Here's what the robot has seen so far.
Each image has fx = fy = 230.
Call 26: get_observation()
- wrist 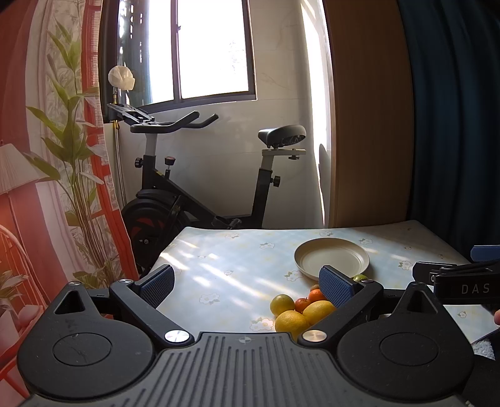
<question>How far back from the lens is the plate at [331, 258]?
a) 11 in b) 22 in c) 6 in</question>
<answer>b)</answer>
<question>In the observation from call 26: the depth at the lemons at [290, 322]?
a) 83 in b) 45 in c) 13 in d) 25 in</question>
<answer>c)</answer>
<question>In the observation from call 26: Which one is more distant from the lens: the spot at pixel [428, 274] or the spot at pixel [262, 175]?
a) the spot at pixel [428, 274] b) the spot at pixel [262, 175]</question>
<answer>b)</answer>
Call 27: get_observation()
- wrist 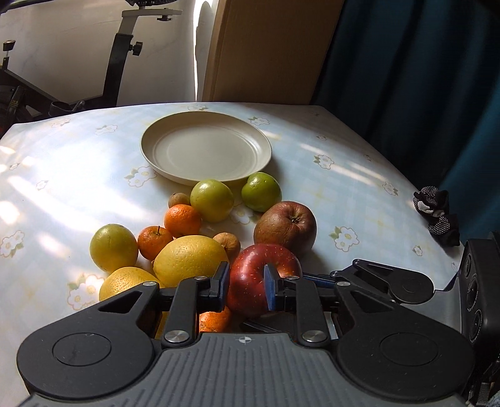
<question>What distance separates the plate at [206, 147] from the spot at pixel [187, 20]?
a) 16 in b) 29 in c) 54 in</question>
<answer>b)</answer>
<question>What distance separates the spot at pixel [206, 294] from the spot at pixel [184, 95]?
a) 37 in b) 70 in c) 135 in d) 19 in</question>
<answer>a)</answer>
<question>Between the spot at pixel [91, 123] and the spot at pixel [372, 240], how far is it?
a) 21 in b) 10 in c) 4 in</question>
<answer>a)</answer>
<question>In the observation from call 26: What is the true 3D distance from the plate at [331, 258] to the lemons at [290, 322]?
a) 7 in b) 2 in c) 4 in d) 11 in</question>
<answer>d)</answer>
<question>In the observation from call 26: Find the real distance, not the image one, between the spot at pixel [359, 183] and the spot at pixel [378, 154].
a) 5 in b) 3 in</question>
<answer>a)</answer>
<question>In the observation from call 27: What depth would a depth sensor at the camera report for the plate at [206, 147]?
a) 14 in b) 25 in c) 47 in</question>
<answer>a)</answer>
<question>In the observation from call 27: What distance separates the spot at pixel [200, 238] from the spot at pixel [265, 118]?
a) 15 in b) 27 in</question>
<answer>a)</answer>
